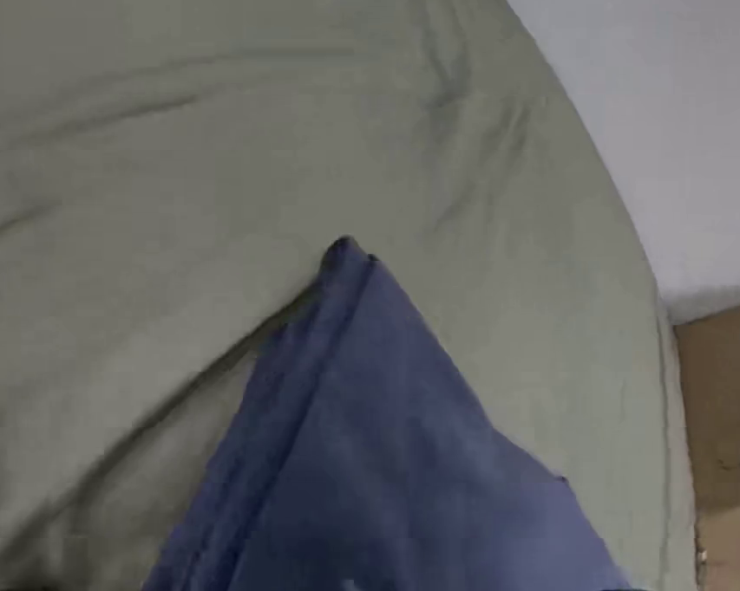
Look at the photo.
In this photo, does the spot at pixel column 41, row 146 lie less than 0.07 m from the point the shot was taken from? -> No.
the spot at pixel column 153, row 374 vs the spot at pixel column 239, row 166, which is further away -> spot at pixel column 239, row 166
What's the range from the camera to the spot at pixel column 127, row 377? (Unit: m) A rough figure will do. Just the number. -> 0.10
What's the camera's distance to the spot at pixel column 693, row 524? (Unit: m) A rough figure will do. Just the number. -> 0.82
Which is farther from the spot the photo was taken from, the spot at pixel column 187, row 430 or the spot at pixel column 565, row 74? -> spot at pixel column 565, row 74
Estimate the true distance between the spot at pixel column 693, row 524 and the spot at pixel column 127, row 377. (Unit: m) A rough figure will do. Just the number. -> 1.13
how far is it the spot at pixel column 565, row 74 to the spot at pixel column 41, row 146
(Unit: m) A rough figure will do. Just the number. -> 1.11
